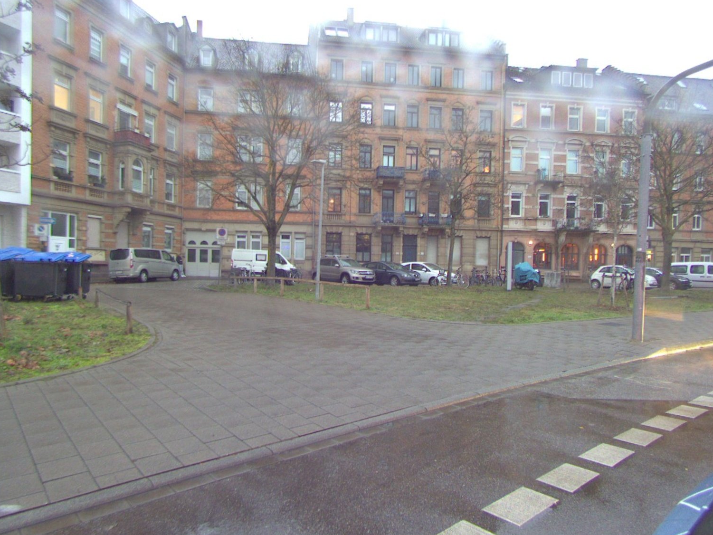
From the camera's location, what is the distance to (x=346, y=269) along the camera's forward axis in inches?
995

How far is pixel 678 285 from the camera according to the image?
99.3ft

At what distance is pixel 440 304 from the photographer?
15.7m

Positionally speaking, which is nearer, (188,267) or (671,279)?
(671,279)

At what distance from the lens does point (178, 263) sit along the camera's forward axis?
96.7 ft

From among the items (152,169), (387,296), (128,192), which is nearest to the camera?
(387,296)

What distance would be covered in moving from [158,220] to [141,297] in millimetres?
19077

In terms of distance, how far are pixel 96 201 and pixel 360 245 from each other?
23.0 metres

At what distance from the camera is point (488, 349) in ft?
27.4

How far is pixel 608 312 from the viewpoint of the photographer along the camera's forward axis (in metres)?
15.5

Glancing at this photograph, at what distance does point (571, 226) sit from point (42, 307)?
132 feet

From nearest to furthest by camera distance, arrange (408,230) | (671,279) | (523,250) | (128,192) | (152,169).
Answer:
(671,279) < (128,192) < (152,169) < (408,230) < (523,250)

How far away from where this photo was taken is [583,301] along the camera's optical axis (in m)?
19.3

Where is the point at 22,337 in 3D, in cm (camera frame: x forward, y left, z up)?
(694, 521, -104)

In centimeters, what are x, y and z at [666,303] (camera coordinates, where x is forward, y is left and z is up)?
(1928, -1188, -135)

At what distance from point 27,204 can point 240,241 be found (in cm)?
1605

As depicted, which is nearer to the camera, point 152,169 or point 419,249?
point 152,169

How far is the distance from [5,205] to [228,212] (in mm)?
15716

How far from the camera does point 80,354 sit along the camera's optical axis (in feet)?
21.4

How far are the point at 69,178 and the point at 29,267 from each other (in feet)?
48.9

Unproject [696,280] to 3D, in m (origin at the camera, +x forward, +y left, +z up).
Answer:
(30.43, -20.47, -0.74)

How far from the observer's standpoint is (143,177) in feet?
98.8

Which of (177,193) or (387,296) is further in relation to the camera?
(177,193)
